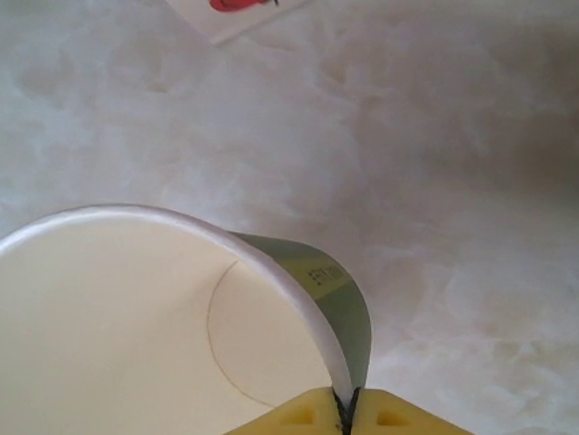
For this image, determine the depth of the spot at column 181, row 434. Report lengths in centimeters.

~15.5 centimeters

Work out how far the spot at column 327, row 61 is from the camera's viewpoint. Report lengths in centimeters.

~23.5 centimeters

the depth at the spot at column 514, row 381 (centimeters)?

~20.2 centimeters

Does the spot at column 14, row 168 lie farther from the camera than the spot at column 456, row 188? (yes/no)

Yes

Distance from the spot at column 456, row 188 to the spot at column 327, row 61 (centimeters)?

~8.0 centimeters

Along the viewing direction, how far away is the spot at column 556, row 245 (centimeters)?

~20.0 centimeters

